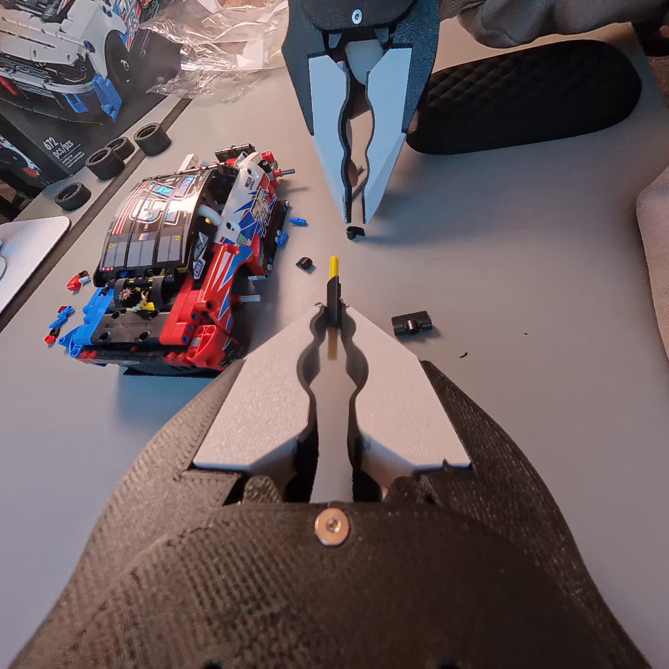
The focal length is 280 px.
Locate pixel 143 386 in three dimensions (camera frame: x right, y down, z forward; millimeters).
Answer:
(-147, 40, 216)

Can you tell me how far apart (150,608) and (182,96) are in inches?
25.19

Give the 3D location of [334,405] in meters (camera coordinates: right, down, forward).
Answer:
(0.000, 0.045, 0.175)

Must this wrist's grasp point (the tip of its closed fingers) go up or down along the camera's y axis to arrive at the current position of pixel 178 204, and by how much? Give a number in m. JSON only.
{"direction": "up", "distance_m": 0.076}

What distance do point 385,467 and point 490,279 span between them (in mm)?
169

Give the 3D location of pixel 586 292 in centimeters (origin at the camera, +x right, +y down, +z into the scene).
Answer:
(15.4, -2.6, 17.1)

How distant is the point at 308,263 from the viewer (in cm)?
22.9

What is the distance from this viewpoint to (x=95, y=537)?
0.052 meters

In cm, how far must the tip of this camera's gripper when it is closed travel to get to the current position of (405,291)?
7.3

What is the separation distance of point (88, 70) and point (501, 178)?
1.953 ft

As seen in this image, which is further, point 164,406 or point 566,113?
point 566,113

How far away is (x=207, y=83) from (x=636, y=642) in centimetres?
70.2

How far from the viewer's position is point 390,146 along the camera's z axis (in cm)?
19.0

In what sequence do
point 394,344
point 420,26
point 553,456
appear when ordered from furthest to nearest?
point 420,26 > point 553,456 > point 394,344

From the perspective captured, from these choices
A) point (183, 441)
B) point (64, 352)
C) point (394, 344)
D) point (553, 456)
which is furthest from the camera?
point (64, 352)

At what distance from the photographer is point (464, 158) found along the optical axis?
253 millimetres

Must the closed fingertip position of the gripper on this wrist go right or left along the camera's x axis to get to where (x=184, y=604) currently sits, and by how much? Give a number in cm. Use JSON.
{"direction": "left", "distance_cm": 2.2}

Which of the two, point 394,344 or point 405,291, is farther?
point 405,291

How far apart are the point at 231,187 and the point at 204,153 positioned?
189 millimetres

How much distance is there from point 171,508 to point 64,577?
19.5 centimetres

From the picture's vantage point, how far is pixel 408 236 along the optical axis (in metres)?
0.226

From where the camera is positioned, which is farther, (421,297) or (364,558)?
(421,297)

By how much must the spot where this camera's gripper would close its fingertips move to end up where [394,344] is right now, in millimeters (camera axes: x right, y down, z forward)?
(22, 18, -49)

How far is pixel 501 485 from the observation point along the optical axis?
60 millimetres

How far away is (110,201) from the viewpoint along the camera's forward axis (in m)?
0.372

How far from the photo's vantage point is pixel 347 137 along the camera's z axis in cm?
20.8

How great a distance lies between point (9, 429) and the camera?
22.6cm
